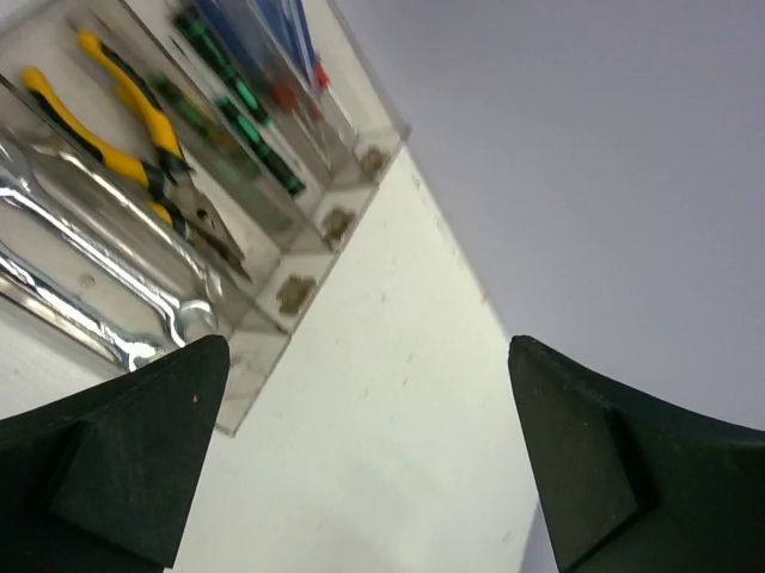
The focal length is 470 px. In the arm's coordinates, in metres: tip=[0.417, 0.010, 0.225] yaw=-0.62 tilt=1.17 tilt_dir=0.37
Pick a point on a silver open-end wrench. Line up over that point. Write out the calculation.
Silver open-end wrench: at (22, 191)
Going straight down, the gripper lands at: (89, 319)
Error right in the picture ≈ -0.034 m
Error up in the picture ≈ 0.075 m
Picture right, in the arm's axes = (cos(yaw), sin(yaw)) = (cos(-0.62), sin(-0.62)) = (0.814, -0.581)
Picture up, in the arm's axes = (-sin(yaw), cos(yaw)) = (0.581, 0.814)
Move = error right × picture right + error up × picture up = -0.034 × (0.814, -0.581) + 0.075 × (0.581, 0.814) = (0.016, 0.081) m
Goal = tip + move = (0.417, 0.010) + (0.016, 0.081) = (0.433, 0.091) m
Distance to move = √(0.016² + 0.081²) = 0.083 m
Lined up already (within 0.02 m)? 0.083 ≥ 0.02, so no
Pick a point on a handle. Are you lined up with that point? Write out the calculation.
Handle: at (123, 164)
Going straight down, the gripper lands at: (89, 319)
Error right in the picture ≈ 0.014 m
Error up in the picture ≈ 0.097 m
Picture right, in the arm's axes = (cos(yaw), sin(yaw)) = (cos(-0.62), sin(-0.62)) = (0.814, -0.581)
Picture up, in the arm's axes = (-sin(yaw), cos(yaw)) = (0.581, 0.814)
Move = error right × picture right + error up × picture up = 0.014 × (0.814, -0.581) + 0.097 × (0.581, 0.814) = (0.068, 0.071) m
Goal = tip + move = (0.417, 0.010) + (0.068, 0.071) = (0.485, 0.081) m
Distance to move = √(0.068² + 0.071²) = 0.098 m
Lined up (within 0.02 m)? 0.098 ≥ 0.02, so no
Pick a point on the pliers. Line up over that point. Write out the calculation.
Pliers: at (179, 202)
Going straight down, the gripper lands at: (89, 319)
Error right in the picture ≈ 0.050 m
Error up in the picture ≈ 0.078 m
Picture right, in the arm's axes = (cos(yaw), sin(yaw)) = (cos(-0.62), sin(-0.62)) = (0.814, -0.581)
Picture up, in the arm's axes = (-sin(yaw), cos(yaw)) = (0.581, 0.814)
Move = error right × picture right + error up × picture up = 0.050 × (0.814, -0.581) + 0.078 × (0.581, 0.814) = (0.086, 0.034) m
Goal = tip + move = (0.417, 0.010) + (0.086, 0.034) = (0.503, 0.044) m
Distance to move = √(0.086² + 0.034²) = 0.092 m
Lined up already (within 0.02 m)? 0.092 ≥ 0.02, so no
